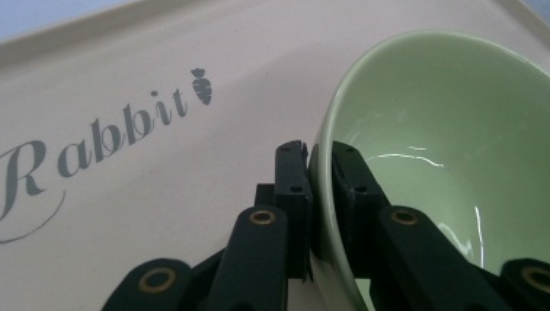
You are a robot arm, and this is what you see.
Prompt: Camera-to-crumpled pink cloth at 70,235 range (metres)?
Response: I don't see any crumpled pink cloth in this image.

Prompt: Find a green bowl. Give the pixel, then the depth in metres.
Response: 440,156, 0.139 meters

